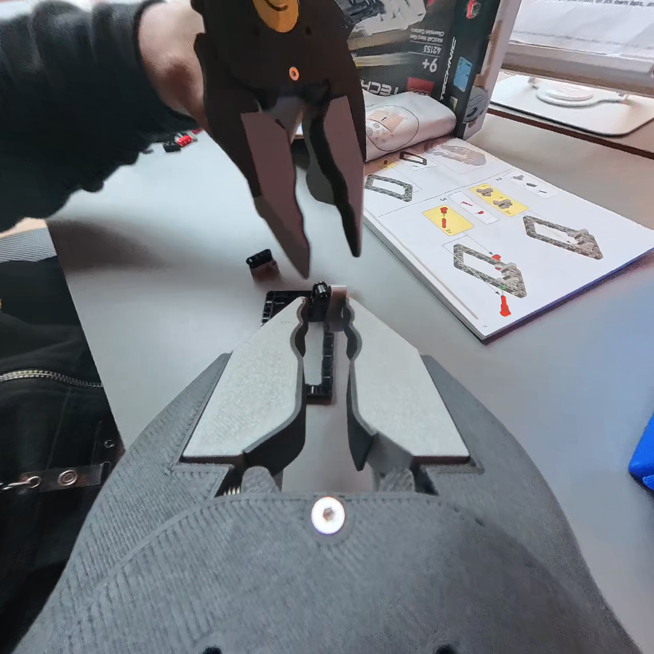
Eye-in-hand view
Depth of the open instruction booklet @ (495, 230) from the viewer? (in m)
Approx. 0.255 m
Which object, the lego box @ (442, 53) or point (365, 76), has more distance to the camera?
Point (365, 76)
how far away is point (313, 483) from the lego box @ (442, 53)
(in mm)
Approx. 488 mm
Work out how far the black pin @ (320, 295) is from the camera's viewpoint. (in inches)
Approx. 5.2 in
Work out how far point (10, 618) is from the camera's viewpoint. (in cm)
Approx. 14.7 cm
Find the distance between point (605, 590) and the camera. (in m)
Approx. 0.121 m
